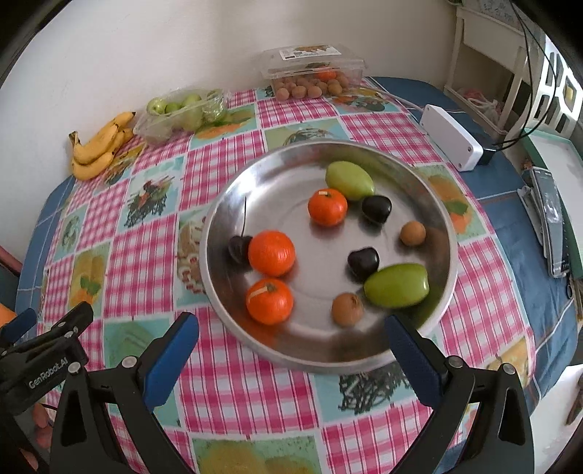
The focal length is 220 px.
The photo places the round metal plate at 277,171 at a depth of 23.8 centimetres.
The distance separating the white box at 450,137 and the round metal plate at 277,171 is roughly 25.3 centimetres.
Seen from the camera, the spot at pixel 360,92 lies at a depth of 34.3 centimetres.
A string stretched from the spot at pixel 346,191 to the spot at pixel 360,92 would measure 30.2 centimetres.
From where the picture was taken, the white box at 450,137 is about 22.7 centimetres away.
Measured in 3D, the distance from the spot at pixel 313,189 to the spot at pixel 293,344 is 16.2 centimetres.
The spot at pixel 313,189 and the spot at pixel 293,344 differ in depth, and the closer of them is the spot at pixel 293,344.
The z-distance from the camera to the spot at pixel 346,191 is 20.6 centimetres.
